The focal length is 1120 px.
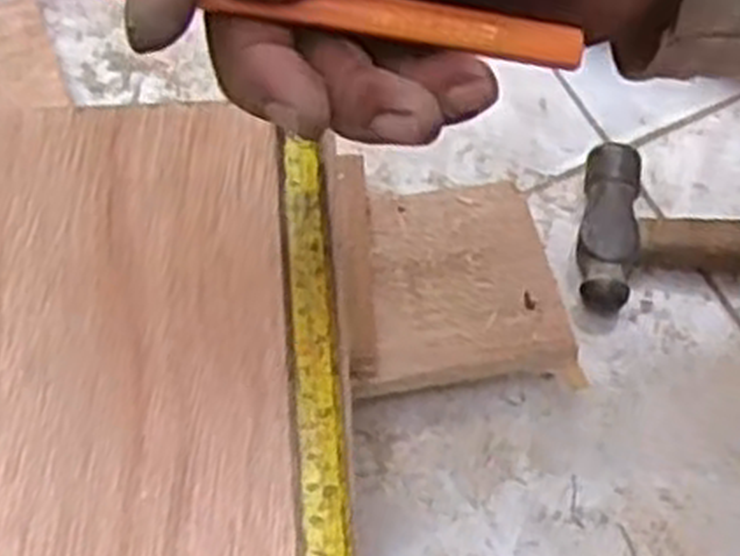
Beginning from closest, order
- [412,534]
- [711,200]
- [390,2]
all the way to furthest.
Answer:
[390,2] → [412,534] → [711,200]

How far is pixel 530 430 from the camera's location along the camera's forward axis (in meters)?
0.476

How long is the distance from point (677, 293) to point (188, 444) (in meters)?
0.252

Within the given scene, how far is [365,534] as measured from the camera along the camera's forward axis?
455mm

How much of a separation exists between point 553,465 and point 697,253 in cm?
11.5

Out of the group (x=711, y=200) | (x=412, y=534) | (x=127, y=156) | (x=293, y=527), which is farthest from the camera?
(x=711, y=200)

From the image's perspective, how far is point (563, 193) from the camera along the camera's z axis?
0.528m

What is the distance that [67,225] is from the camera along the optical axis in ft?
1.288

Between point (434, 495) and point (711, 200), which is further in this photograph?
point (711, 200)

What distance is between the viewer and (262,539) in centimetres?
34.4

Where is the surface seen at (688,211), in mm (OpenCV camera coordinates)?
(150, -31, 525)

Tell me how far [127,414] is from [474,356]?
6.21 inches

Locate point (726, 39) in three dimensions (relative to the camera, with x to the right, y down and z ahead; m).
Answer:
(0.102, -0.068, 0.317)

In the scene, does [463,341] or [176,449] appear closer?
[176,449]

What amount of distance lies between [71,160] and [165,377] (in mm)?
92

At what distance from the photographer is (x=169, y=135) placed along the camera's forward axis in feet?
1.335

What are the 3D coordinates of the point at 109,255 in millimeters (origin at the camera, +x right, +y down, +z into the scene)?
(-89, -8, 388)

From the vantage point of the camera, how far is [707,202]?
52.8 centimetres

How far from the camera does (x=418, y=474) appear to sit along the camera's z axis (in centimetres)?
46.8

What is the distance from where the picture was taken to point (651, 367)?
1.609ft

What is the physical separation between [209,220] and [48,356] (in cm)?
7.1

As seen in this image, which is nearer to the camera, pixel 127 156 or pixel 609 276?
pixel 127 156

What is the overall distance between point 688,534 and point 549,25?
25.3 cm
